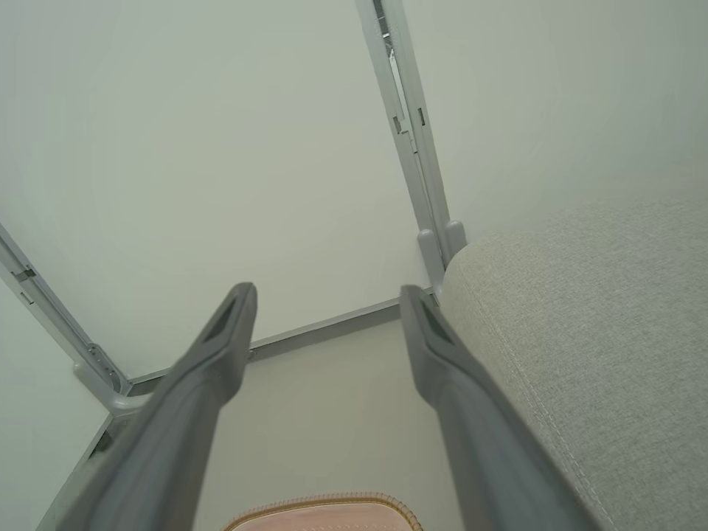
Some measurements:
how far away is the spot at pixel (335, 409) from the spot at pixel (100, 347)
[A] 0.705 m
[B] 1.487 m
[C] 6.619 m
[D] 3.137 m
A
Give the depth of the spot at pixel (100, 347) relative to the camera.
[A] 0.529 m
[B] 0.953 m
B
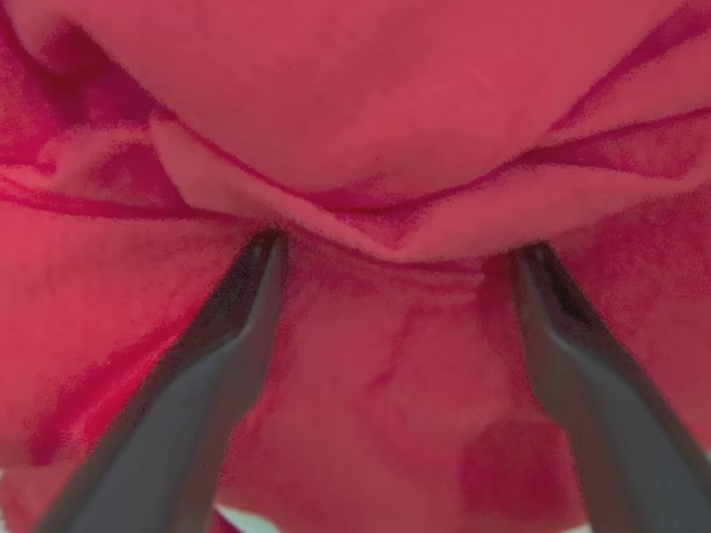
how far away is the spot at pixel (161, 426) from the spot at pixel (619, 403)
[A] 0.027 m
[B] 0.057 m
B
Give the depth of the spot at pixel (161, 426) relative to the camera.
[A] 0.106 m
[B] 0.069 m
B
